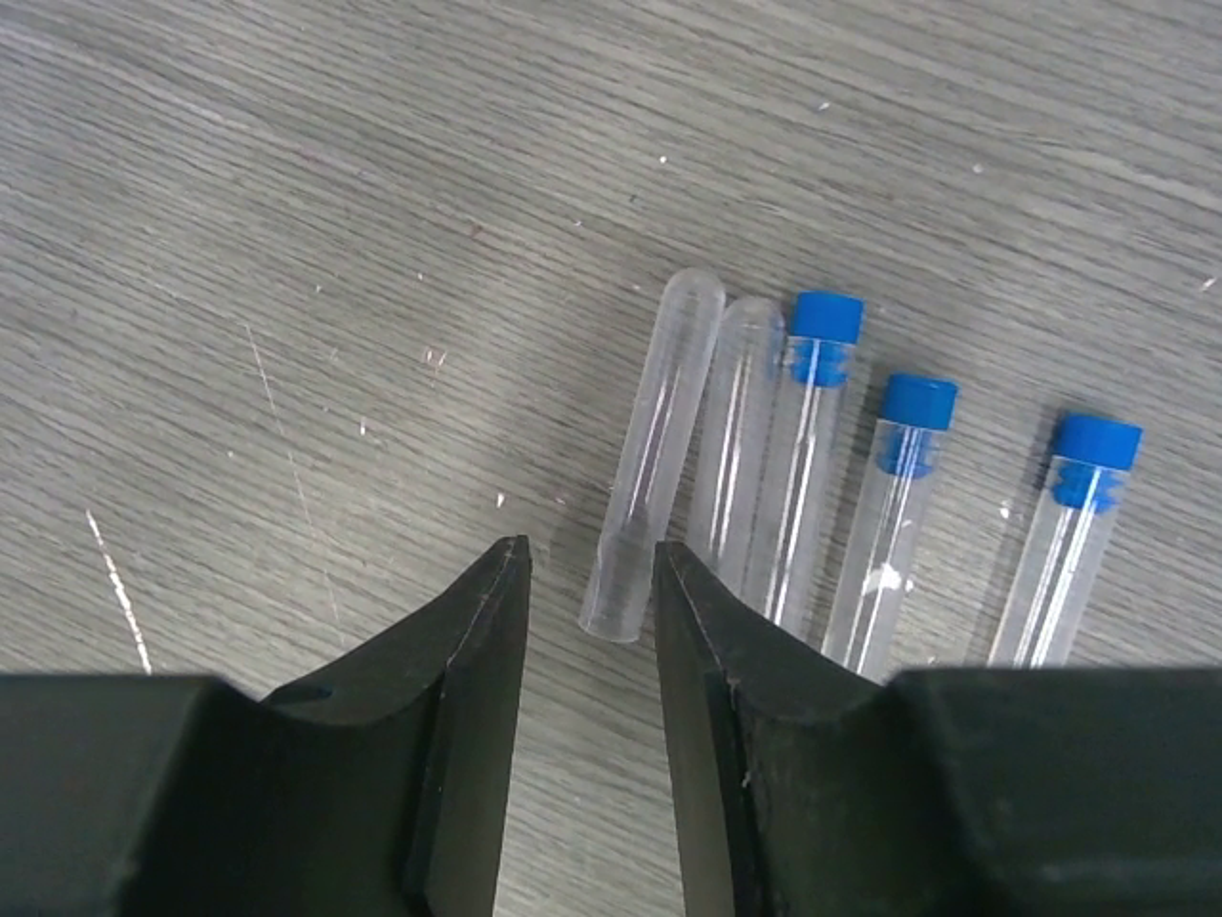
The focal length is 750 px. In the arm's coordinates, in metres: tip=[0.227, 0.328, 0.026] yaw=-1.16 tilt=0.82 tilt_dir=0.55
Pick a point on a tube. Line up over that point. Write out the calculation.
Tube: pixel (652, 459)
Going straight down, the gripper lands at: (599, 545)
Offset right in the image: about 0.012 m
Offset up in the image: about 0.019 m
Image right, in the arm's axes = (cos(yaw), sin(yaw)) = (cos(-1.16), sin(-1.16)) = (0.399, -0.917)
Image up, in the arm's axes = (-sin(yaw), cos(yaw)) = (0.917, 0.399)
Move = offset right * image right + offset up * image up = 0.012 * (0.399, -0.917) + 0.019 * (0.917, 0.399) = (0.022, -0.003) m
Goal = tip + move = (0.227, 0.328) + (0.022, -0.003) = (0.249, 0.325) m
Distance to move = sqrt(0.022^2 + (-0.003)^2) = 0.022 m
Lined up before the move (within 0.02 m)? 0.022 >= 0.02, so no
